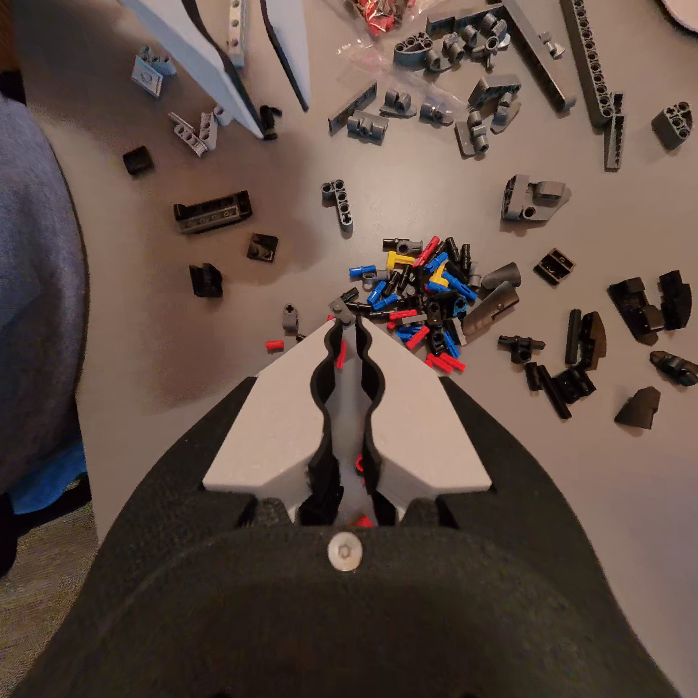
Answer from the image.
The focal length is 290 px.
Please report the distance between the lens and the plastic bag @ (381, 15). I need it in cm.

around 19.7 cm

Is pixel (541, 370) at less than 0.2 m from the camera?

yep

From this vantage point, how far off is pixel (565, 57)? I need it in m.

around 0.192 m

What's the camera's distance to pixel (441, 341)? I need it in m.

around 0.166 m

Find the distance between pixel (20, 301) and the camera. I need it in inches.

around 6.1 in

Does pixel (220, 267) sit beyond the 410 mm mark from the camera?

nope

